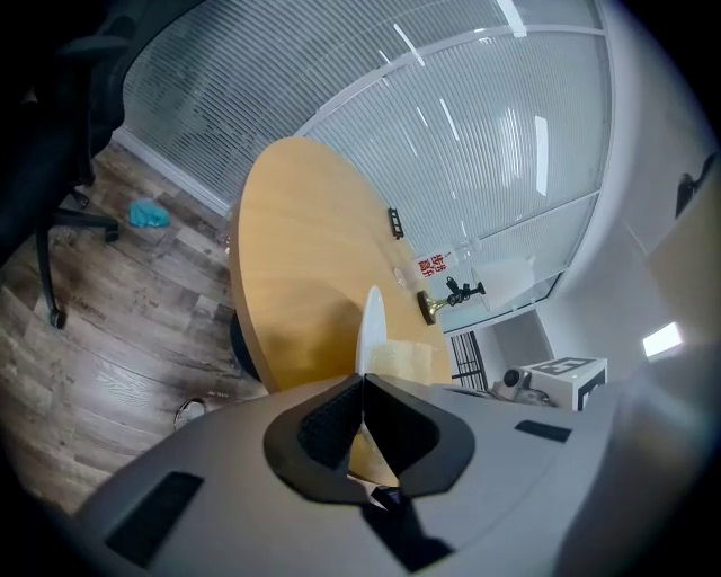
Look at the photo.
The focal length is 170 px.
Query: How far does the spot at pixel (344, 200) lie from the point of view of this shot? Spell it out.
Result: thirty-five centimetres
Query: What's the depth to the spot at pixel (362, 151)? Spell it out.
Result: sixty-two centimetres
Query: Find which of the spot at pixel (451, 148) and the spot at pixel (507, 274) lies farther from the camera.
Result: the spot at pixel (451, 148)
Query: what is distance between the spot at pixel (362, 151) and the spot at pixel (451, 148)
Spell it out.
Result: forty-one centimetres
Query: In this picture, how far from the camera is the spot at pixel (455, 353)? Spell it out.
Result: two hundred seventy-six centimetres
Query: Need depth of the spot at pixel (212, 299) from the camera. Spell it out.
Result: sixty-three centimetres
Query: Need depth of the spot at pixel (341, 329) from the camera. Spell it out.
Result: nineteen centimetres
